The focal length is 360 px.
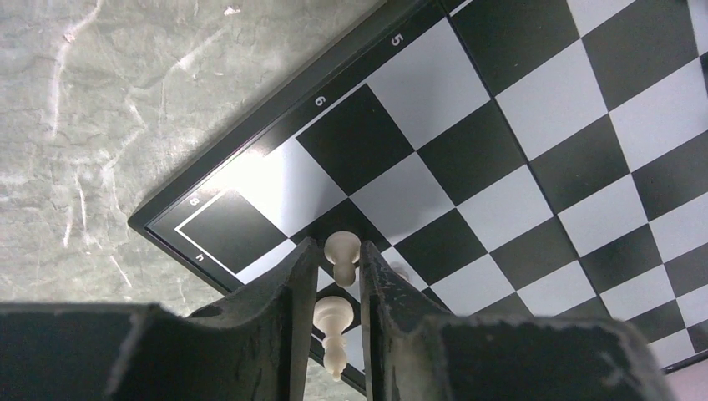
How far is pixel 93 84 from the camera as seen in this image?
130mm

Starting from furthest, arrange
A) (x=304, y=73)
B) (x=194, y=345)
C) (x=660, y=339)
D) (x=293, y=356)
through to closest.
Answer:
(x=660, y=339)
(x=304, y=73)
(x=293, y=356)
(x=194, y=345)

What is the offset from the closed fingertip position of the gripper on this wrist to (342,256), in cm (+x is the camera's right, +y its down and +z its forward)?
(0.2, 0.5, 0.0)

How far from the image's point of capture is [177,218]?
14.3 cm

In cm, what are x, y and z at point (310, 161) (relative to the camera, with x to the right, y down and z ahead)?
(-1.6, -1.5, 13.4)

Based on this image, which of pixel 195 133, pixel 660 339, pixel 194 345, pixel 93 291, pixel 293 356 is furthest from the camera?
pixel 660 339

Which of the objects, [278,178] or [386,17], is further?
[278,178]

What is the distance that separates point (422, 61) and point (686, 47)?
3.53 inches

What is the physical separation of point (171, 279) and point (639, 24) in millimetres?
218

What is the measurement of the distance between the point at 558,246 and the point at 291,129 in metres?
0.129

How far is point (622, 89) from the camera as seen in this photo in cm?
12.7

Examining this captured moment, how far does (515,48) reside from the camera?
118 mm

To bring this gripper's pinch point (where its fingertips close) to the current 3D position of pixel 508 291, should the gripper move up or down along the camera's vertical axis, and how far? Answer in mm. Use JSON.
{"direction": "down", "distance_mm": 26}

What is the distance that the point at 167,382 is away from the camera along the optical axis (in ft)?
0.125

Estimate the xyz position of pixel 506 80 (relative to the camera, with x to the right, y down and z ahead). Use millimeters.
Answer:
(53, -42, 123)

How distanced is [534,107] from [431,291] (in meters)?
0.093

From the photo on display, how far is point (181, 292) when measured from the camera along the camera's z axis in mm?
186

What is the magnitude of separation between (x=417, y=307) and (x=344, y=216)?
72 mm

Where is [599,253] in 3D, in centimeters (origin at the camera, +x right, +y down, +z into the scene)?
(11.5, 2.4, 16.7)

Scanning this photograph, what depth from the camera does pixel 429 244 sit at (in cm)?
15.8

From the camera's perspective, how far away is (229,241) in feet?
0.494

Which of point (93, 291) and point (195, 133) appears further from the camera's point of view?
point (93, 291)

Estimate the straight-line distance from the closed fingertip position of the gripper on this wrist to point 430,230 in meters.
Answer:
0.040

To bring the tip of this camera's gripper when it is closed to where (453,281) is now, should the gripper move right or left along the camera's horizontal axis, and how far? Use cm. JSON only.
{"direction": "right", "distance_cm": 5.4}

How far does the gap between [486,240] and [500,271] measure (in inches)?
0.84

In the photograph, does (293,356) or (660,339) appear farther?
(660,339)

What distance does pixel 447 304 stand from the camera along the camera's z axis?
0.178 m
